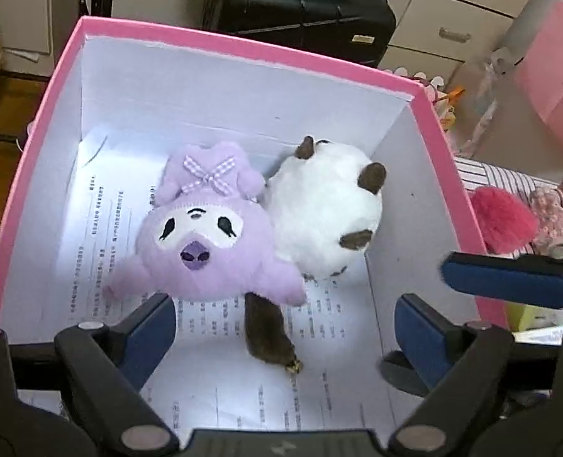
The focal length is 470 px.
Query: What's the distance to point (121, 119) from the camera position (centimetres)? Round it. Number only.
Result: 27
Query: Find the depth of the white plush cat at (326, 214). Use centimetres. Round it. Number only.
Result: 26
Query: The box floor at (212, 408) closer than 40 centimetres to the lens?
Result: Yep.
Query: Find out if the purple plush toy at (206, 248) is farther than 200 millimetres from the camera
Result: Yep.
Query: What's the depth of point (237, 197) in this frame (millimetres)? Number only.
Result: 270
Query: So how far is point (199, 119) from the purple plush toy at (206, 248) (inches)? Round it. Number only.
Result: 3
